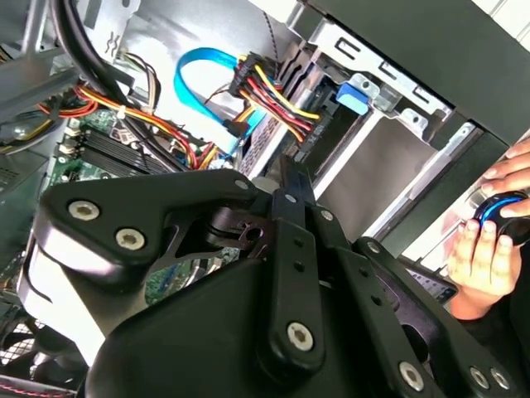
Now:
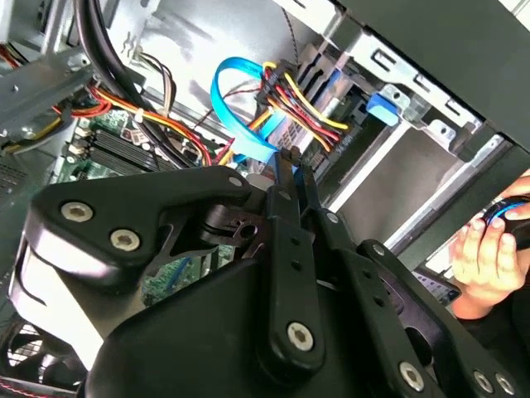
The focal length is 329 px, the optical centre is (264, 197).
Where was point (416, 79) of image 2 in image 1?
[381, 66]
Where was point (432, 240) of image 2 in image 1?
[409, 230]
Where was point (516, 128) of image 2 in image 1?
[485, 114]
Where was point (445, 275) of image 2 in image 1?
[440, 273]
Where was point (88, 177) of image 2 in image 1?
[79, 176]
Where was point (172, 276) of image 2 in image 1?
[165, 275]
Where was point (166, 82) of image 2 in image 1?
[150, 80]
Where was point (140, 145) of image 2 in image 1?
[129, 144]
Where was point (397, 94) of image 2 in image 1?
[367, 83]
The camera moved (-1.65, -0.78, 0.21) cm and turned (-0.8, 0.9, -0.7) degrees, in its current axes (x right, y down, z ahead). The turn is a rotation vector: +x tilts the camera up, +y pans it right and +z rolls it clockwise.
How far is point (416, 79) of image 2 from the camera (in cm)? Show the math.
In image 1: (381, 66)
Lens distortion: small
Corrected for the turn = (381, 66) rotated by (0.8, -0.9, 0.7) degrees = (377, 63)
Disparity in x = 377 - 416 = -39 px
Pixels from centre = 377 - 264 = 113 px
Depth = (focal length · move right - pixels from centre · move ahead) / disparity = (329 · (-1.65) - 113 · 0.21) / (-39) = (-542.85 - 23.73) / (-39) = -566.58 / (-39) = 14.5 cm
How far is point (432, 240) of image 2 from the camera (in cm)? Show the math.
In image 1: (409, 230)
Lens distortion: small
Corrected for the turn = (409, 230) rotated by (0.8, -0.9, 0.7) degrees = (402, 227)
Disparity in x = 402 - 432 = -30 px
Pixels from centre = 402 - 264 = 138 px
Depth = (focal length · move right - pixels from centre · move ahead) / disparity = (329 · (-1.65) - 138 · 0.21) / (-30) = (-542.85 - 28.98) / (-30) = -571.83 / (-30) = 19.1 cm
